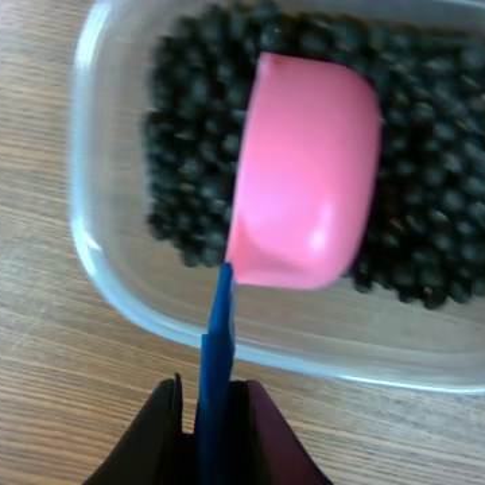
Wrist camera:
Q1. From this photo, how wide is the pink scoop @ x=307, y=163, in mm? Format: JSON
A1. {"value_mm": 44}

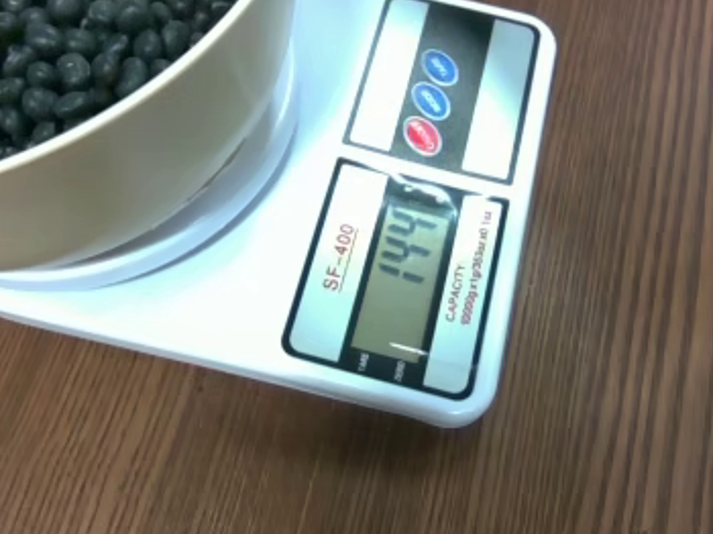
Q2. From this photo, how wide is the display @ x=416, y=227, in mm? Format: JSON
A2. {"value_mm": 19}

